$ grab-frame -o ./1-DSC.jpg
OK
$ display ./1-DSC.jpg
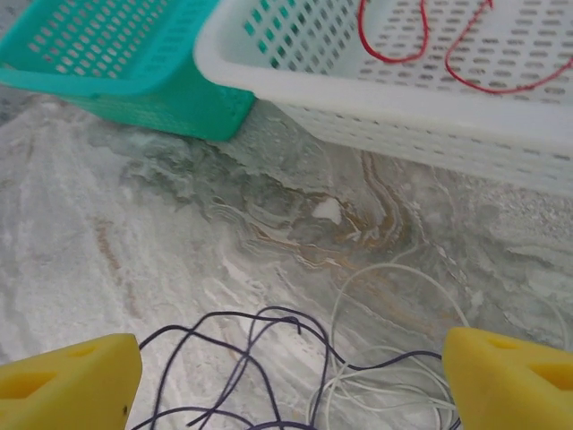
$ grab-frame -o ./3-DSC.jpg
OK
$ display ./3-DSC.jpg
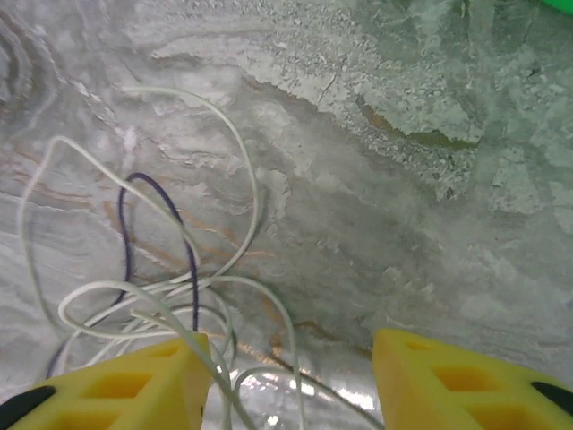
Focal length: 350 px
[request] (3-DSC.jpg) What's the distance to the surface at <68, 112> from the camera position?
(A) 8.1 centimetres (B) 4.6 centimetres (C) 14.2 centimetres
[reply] (C) 14.2 centimetres
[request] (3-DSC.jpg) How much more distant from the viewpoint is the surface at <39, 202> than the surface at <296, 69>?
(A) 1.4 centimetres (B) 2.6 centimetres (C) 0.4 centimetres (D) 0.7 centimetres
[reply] (B) 2.6 centimetres
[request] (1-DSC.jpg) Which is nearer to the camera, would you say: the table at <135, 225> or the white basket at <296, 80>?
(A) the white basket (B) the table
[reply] (A) the white basket
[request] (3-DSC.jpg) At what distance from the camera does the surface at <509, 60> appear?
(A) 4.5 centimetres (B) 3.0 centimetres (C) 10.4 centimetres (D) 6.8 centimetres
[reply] (C) 10.4 centimetres
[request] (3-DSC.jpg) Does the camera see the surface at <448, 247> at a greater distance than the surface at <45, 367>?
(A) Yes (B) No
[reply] (B) No
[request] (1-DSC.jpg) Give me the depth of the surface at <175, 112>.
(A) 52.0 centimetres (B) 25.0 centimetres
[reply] (B) 25.0 centimetres
